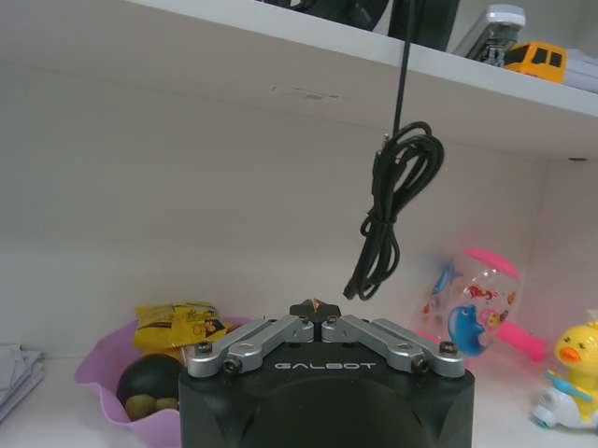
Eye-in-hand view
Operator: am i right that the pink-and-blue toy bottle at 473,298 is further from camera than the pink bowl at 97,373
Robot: Yes.
